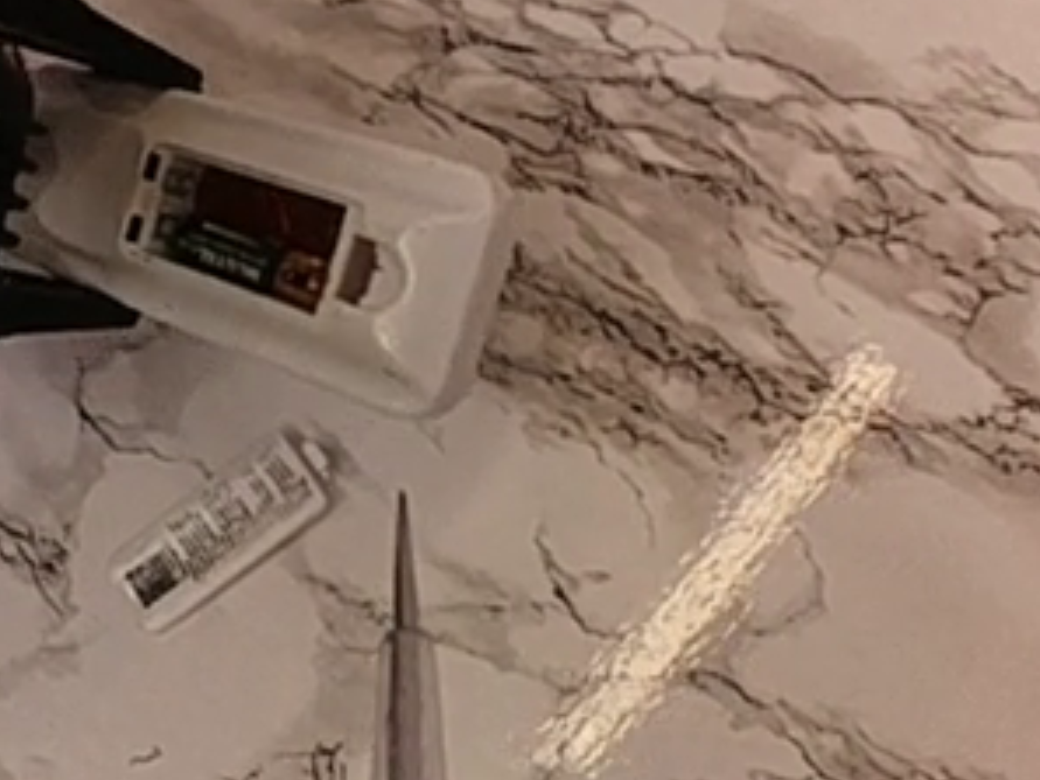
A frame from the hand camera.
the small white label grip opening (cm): 2.2
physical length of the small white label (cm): 5.8
